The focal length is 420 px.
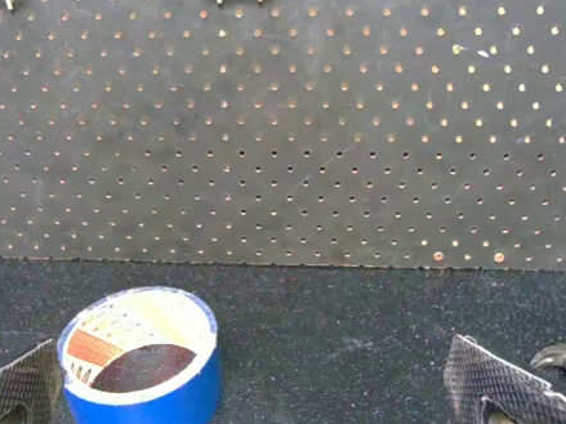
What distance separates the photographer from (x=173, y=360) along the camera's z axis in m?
0.285

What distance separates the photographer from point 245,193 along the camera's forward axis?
354mm

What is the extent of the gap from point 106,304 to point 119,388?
0.179 feet

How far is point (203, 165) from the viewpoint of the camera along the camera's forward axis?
344mm

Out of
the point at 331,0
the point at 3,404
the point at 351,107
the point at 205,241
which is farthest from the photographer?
the point at 205,241

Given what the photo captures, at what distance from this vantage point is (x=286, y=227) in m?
0.366

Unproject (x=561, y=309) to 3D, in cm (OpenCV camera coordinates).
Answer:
(21.4, 7.6, 33.8)

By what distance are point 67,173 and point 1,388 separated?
31.4 centimetres

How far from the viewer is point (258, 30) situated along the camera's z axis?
30.1 cm

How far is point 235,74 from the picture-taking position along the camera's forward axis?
313mm

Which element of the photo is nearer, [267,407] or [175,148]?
[267,407]

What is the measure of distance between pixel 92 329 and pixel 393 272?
24.8 cm

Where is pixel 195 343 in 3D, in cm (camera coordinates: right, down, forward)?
(-6.0, 9.0, 28.5)

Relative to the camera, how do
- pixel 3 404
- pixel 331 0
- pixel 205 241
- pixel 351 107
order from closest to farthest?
pixel 3 404 < pixel 331 0 < pixel 351 107 < pixel 205 241

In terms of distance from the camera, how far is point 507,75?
316 millimetres

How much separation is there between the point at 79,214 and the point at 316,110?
0.225 m

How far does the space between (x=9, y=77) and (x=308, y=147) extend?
242 millimetres

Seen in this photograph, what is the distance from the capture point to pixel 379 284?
0.362 metres

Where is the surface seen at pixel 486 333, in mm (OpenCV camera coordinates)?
(148, 88, 316)

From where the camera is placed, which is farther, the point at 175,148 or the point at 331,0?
the point at 175,148

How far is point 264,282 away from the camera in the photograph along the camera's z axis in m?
0.361

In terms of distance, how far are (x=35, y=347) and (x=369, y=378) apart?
0.237 metres
